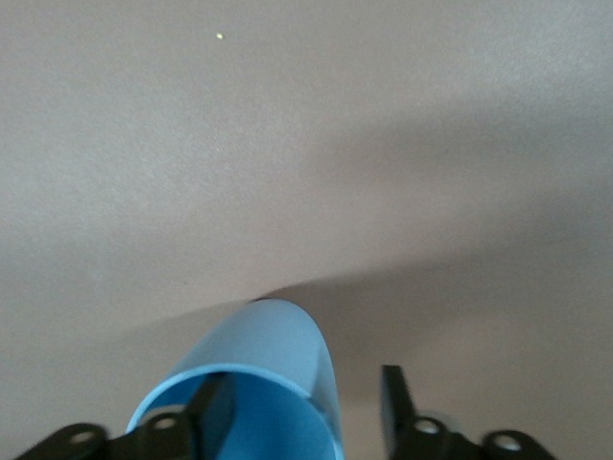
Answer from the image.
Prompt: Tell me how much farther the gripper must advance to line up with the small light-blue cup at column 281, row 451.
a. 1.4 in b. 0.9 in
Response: a

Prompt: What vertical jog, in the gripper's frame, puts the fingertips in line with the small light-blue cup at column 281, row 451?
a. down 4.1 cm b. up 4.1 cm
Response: a

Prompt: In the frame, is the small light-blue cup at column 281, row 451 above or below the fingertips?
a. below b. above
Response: a

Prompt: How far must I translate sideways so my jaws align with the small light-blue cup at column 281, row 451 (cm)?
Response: left 1.4 cm

